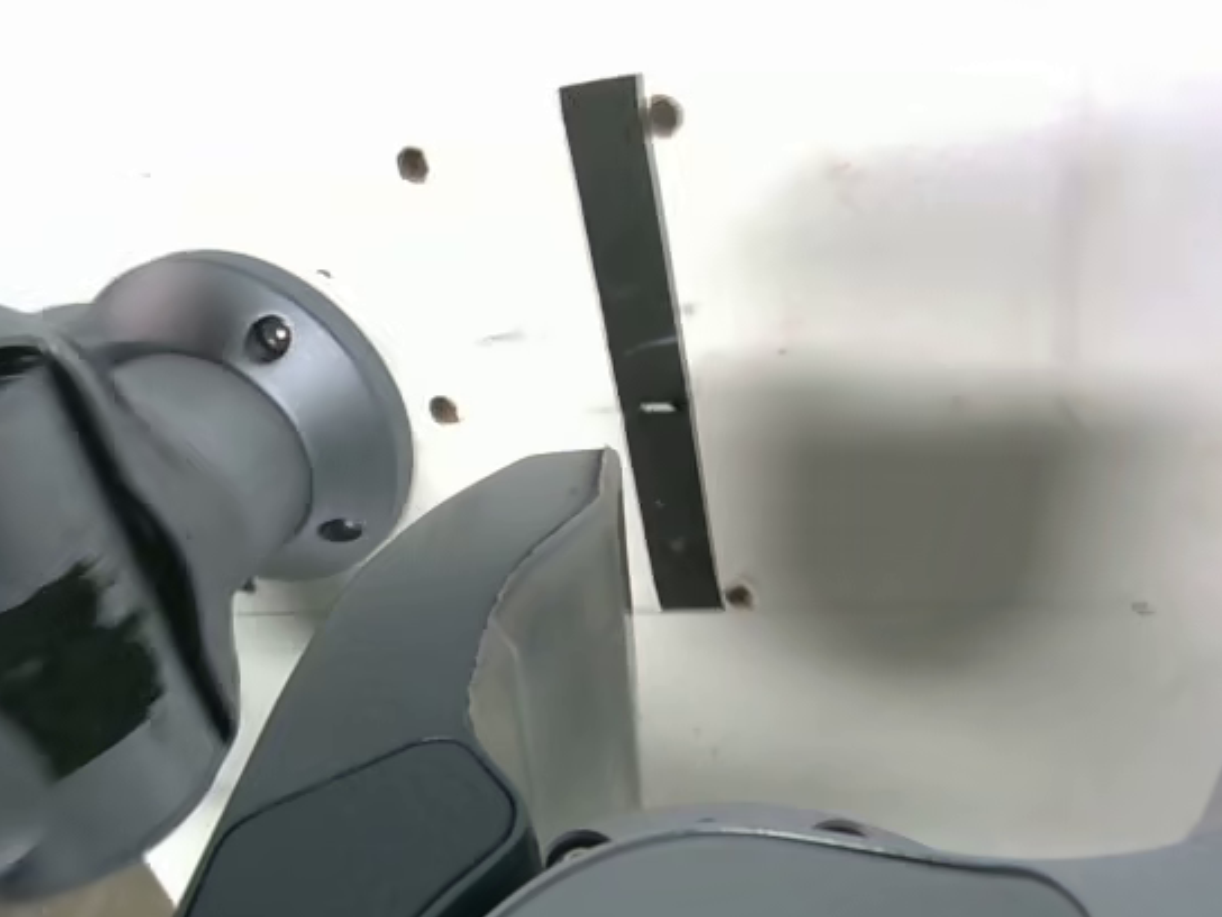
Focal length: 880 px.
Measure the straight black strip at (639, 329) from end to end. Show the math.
Real span: about 14.8 cm
Opposite edges: (599, 81), (685, 609)
Apparent span = sqrt((685 - 599)^2 + (609 - 81)^2) = 535 px
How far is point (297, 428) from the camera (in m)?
0.24
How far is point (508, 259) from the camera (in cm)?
22.6
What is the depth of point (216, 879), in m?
0.07
